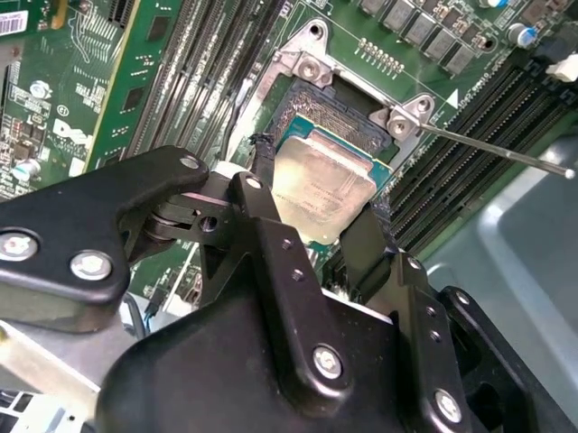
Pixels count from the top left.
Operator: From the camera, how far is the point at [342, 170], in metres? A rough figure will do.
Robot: 0.14
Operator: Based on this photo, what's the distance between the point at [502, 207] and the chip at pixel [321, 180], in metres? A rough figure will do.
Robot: 0.10
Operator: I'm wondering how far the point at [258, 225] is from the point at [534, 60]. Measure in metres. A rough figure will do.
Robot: 0.12
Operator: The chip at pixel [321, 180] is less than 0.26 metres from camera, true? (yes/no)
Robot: Yes
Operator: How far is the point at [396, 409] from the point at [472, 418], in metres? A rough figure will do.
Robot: 0.02
